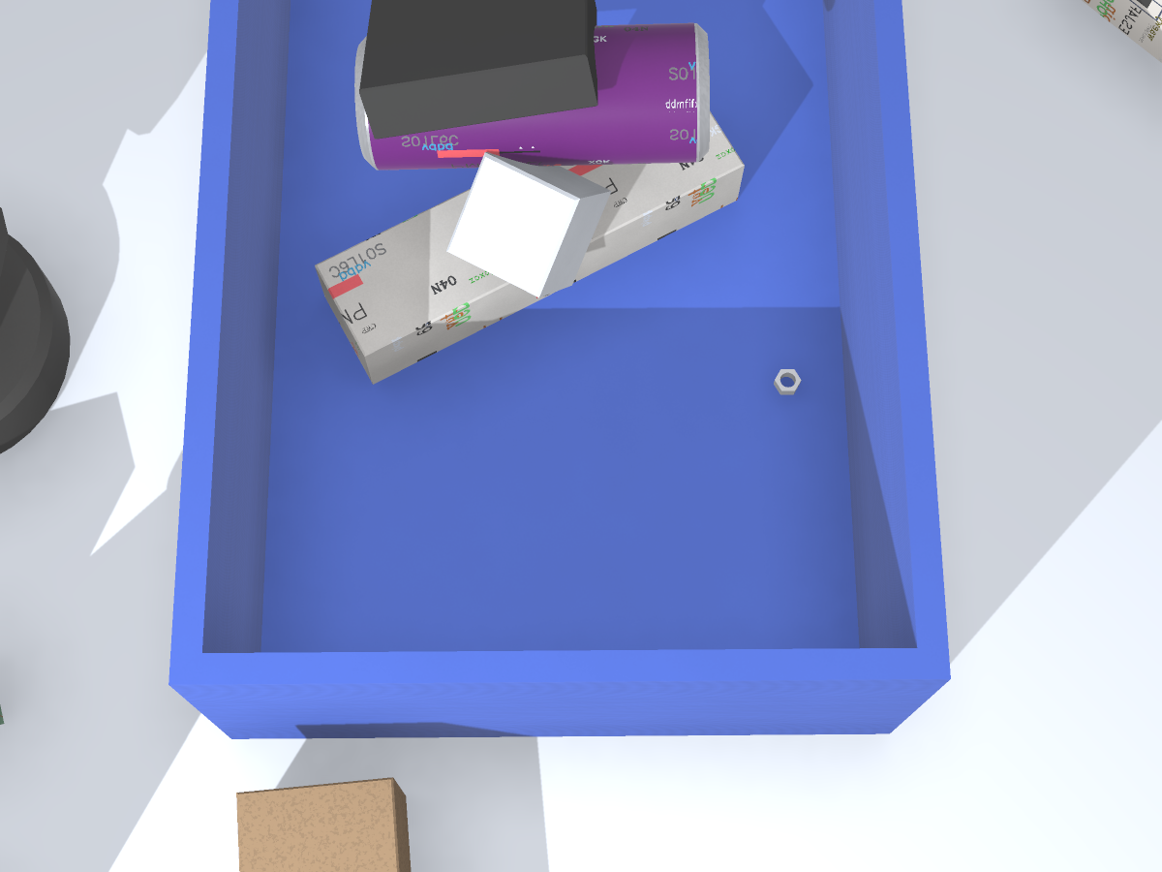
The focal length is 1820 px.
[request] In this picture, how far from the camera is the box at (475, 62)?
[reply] About 0.664 m.
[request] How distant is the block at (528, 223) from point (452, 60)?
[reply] About 0.068 m.
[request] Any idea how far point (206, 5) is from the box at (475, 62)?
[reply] About 0.210 m.
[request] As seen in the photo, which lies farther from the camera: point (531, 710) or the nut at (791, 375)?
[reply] The nut at (791, 375).
